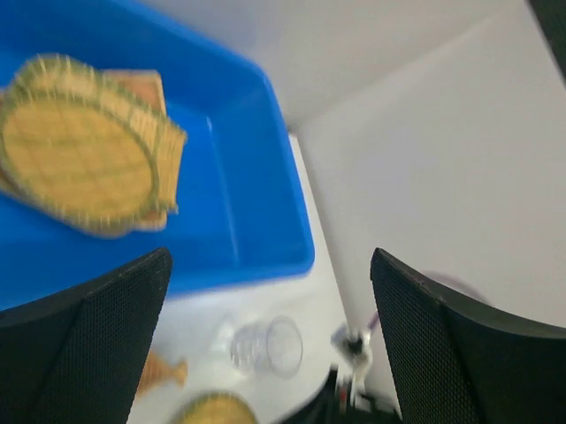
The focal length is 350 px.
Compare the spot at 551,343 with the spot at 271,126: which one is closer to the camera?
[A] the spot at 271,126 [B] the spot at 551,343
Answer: B
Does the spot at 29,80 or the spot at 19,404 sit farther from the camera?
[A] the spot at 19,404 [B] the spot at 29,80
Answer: B
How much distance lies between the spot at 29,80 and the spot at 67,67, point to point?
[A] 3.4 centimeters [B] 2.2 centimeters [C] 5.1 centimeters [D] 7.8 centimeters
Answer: C
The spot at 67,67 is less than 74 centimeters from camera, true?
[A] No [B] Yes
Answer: B
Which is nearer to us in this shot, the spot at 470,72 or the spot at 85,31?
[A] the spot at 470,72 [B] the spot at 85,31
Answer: B
